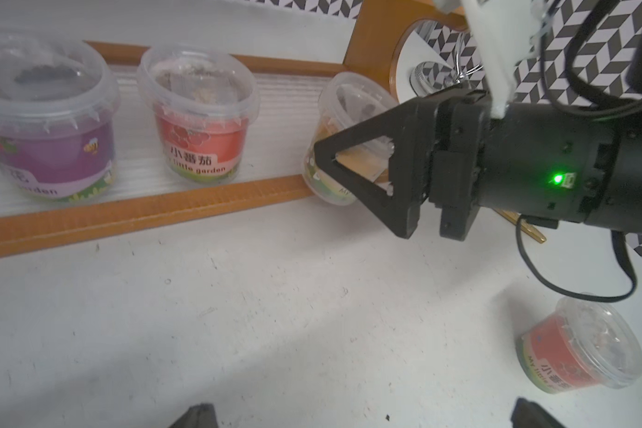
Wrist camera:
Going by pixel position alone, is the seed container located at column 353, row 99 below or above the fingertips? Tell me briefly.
In the 2D image, the seed container located at column 353, row 99 is above the fingertips.
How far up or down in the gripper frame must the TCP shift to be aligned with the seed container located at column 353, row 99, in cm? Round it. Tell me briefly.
I'd say 7 cm up.
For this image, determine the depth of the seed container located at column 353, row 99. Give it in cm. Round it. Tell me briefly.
It's roughly 22 cm from the lens.
